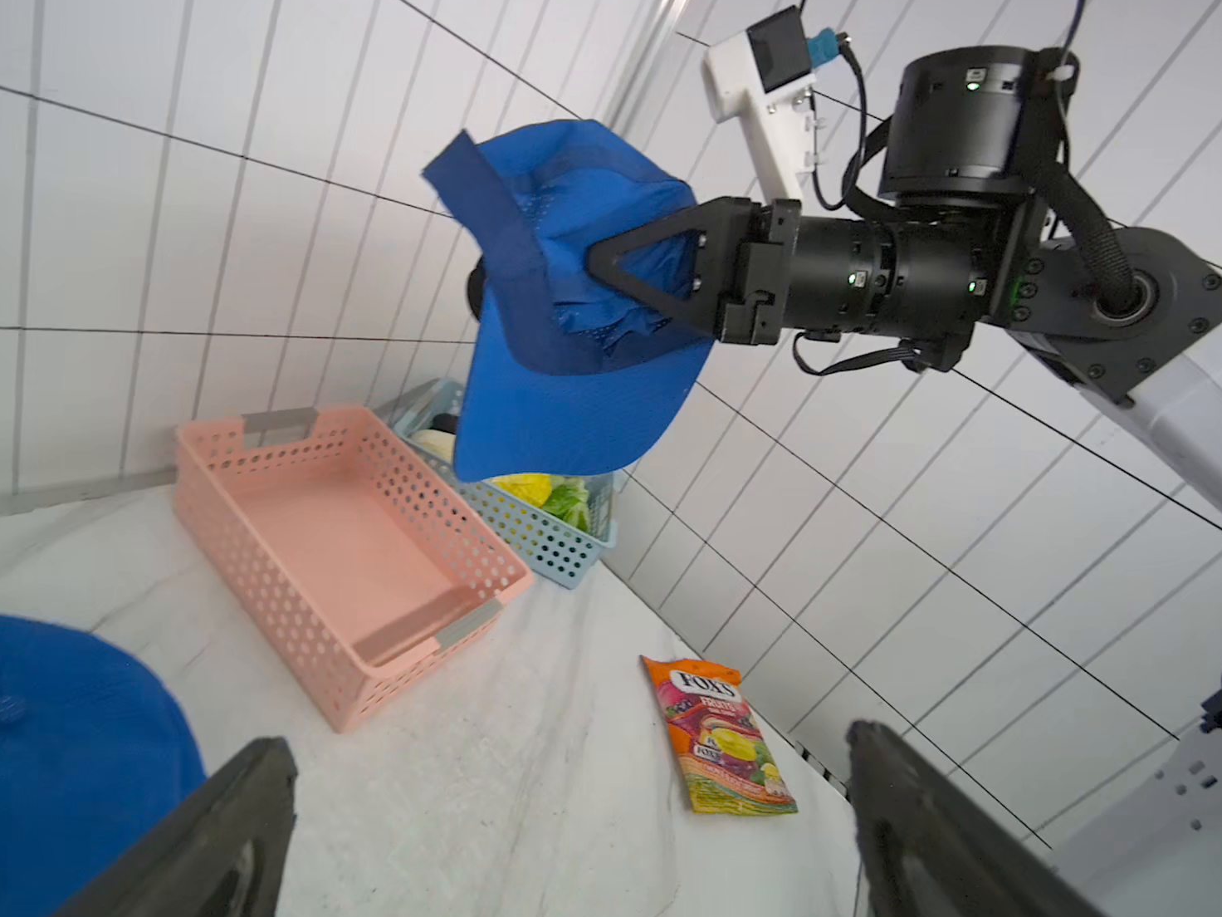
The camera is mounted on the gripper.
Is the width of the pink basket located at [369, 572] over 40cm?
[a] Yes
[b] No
b
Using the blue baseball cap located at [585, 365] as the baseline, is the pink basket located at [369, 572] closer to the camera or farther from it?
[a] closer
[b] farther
b
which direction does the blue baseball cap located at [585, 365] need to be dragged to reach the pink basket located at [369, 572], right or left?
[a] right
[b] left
b
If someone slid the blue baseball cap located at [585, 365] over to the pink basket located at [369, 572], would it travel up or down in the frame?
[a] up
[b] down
b
